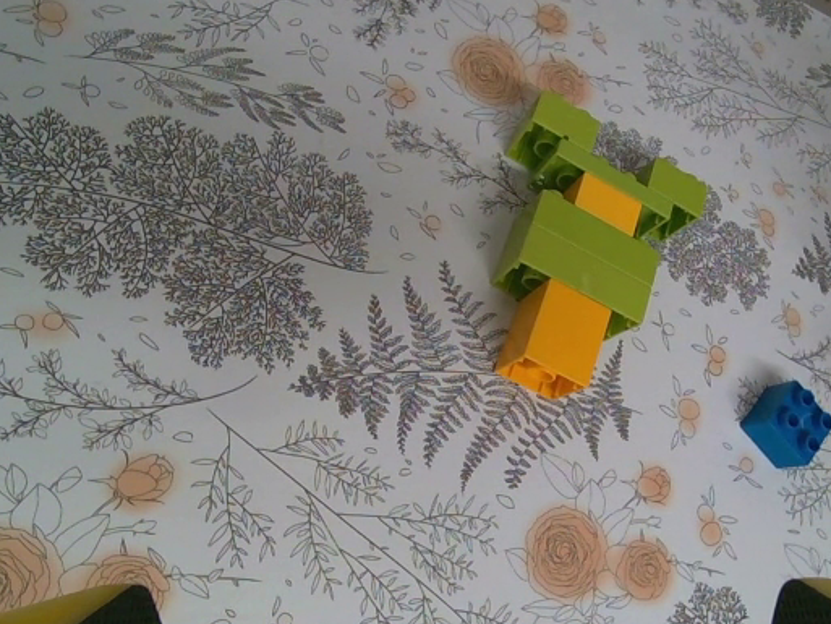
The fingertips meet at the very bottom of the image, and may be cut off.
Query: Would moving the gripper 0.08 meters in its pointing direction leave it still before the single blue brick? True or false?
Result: true
